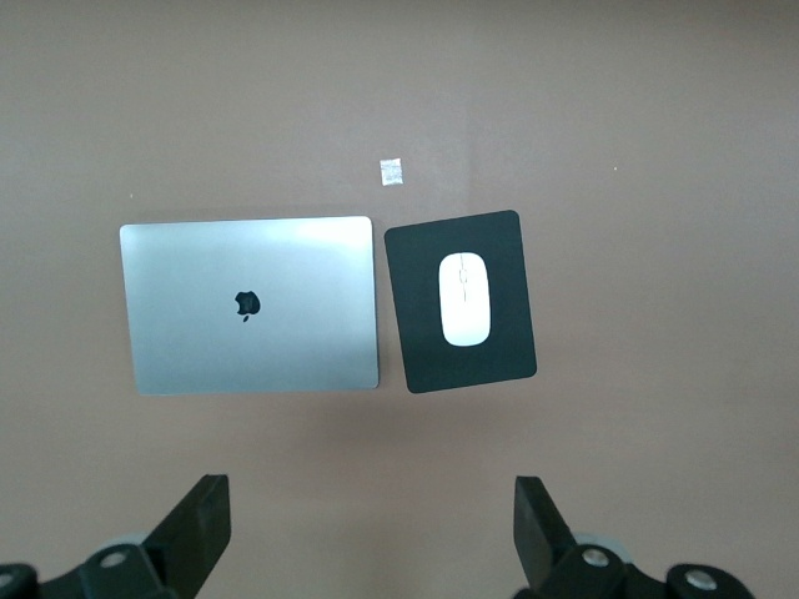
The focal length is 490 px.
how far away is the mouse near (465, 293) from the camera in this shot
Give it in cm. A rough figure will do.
59cm.
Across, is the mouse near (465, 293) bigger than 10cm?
No.
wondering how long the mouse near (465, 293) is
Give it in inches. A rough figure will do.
5in.
